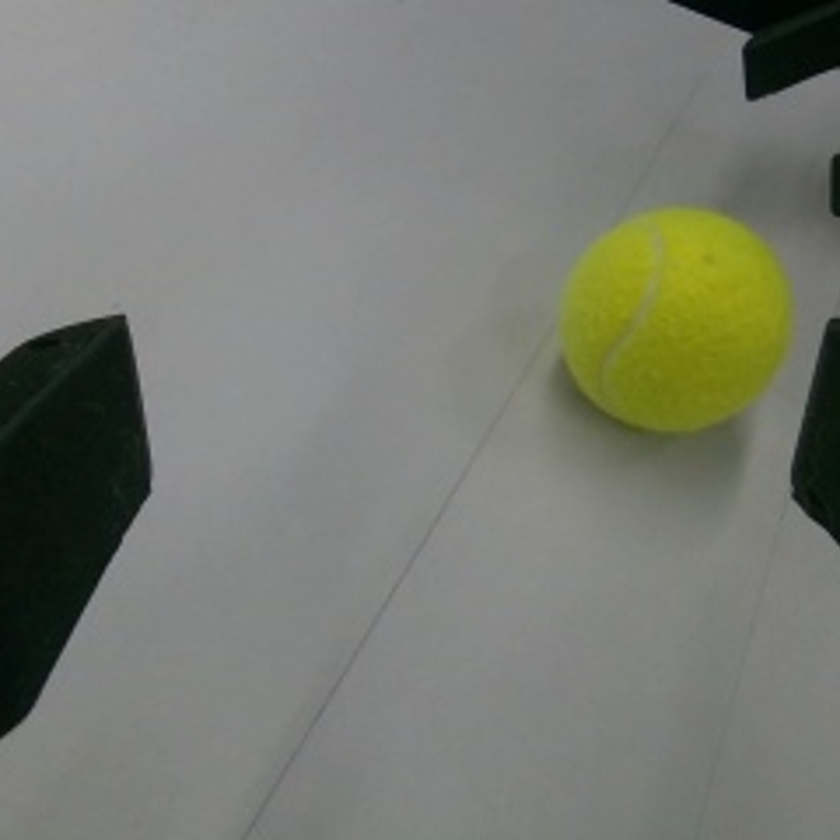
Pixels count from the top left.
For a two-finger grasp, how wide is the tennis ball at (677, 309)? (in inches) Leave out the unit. 2.4
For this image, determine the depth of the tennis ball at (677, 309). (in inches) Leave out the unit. 7.8
